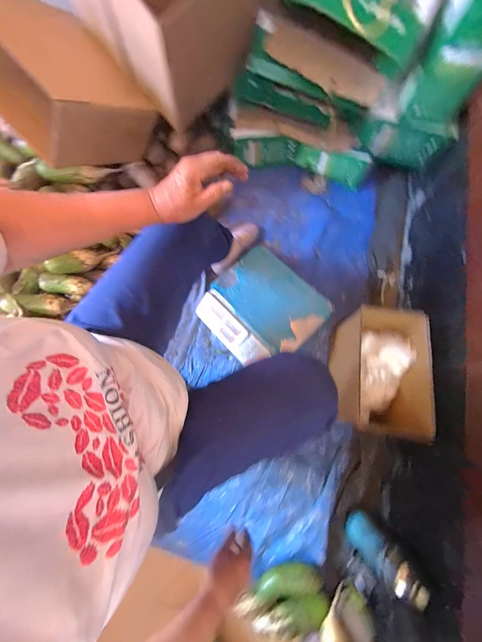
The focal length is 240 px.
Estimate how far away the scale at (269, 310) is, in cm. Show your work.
Edge pixels: (226, 348), (302, 278)
Physical size ≈ 33.8 cm
Apparent size = √((302 - 226)² + (348 - 278)²) = 103 px
Depth = focal length · physical size / apparent size = 240 · 33.8 / 103 = 78.8 cm
